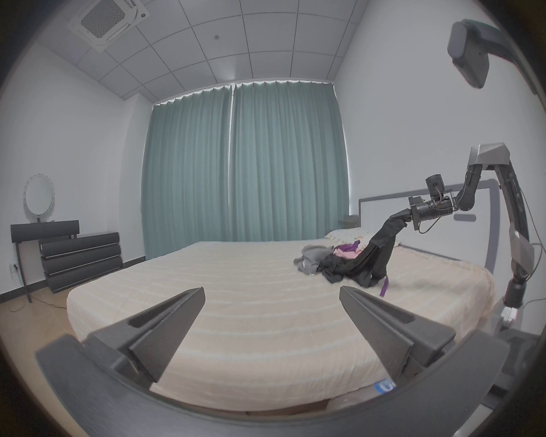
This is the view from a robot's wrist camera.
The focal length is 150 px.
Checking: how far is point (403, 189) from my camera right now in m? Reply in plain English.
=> Point (403, 189) sits about 0.939 metres away.
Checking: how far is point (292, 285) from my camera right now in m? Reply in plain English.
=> Point (292, 285) sits about 0.607 metres away.
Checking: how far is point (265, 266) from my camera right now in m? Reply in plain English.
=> Point (265, 266) sits about 0.858 metres away.
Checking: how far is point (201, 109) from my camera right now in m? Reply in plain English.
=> Point (201, 109) sits about 1.928 metres away.
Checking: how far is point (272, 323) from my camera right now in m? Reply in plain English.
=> Point (272, 323) sits about 0.372 metres away.
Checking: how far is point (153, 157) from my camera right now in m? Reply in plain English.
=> Point (153, 157) sits about 1.976 metres away.
